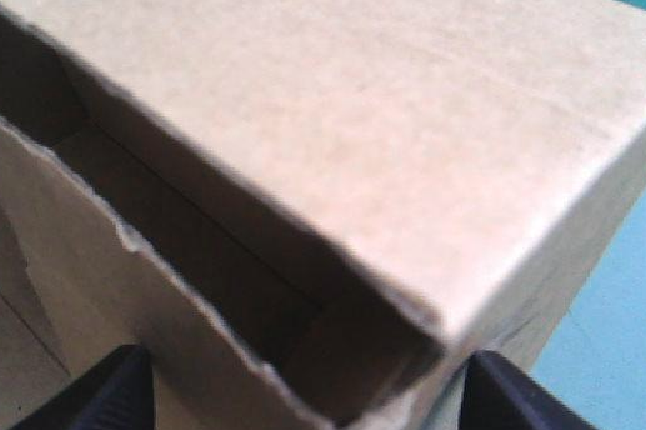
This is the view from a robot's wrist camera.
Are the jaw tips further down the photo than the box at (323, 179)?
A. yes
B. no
A
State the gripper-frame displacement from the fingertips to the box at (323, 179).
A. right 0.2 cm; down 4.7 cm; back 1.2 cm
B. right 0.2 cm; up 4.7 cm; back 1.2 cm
B
